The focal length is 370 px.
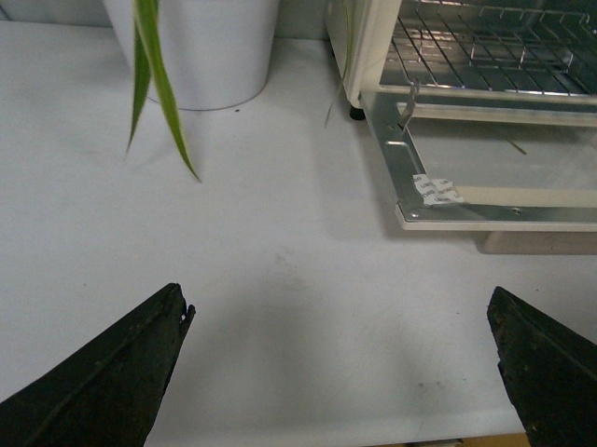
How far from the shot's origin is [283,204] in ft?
0.944

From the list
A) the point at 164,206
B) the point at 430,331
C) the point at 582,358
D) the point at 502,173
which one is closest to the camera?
the point at 582,358

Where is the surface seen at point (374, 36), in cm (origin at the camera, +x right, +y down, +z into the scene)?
(6.0, -15.2, 29.2)

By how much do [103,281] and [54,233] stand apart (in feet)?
0.188

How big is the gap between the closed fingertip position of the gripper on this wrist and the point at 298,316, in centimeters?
12.7

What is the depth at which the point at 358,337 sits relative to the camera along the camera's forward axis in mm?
219

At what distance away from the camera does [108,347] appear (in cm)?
7.3

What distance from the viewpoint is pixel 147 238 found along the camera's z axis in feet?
0.832

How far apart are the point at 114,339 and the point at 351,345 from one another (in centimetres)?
16.2

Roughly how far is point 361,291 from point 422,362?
0.182ft

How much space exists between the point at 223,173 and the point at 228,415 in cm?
18.6

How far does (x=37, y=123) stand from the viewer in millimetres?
329

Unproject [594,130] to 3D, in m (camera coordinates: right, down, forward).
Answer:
(0.317, -0.105, 0.394)

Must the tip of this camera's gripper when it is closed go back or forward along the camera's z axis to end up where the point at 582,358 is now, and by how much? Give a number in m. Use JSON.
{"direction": "back", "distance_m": 0.030}

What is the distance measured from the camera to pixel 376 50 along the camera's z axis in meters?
0.302

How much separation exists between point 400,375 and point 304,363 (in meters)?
0.054

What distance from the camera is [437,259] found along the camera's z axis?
0.868ft

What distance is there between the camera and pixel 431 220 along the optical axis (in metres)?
0.227

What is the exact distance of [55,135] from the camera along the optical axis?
1.049 feet

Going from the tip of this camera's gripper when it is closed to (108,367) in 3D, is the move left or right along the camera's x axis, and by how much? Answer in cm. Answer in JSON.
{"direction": "left", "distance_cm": 4.4}

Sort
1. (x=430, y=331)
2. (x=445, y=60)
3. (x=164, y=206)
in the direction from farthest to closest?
(x=445, y=60) > (x=164, y=206) > (x=430, y=331)

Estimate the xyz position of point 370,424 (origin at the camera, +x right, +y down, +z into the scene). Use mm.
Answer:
(37, 100, 188)

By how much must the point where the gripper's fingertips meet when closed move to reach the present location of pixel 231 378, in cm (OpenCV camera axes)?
(-4.4, 5.8, 9.5)

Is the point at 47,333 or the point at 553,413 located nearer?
the point at 553,413

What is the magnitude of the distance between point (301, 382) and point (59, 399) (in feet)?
0.503

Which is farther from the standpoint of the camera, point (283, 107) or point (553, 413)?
point (283, 107)
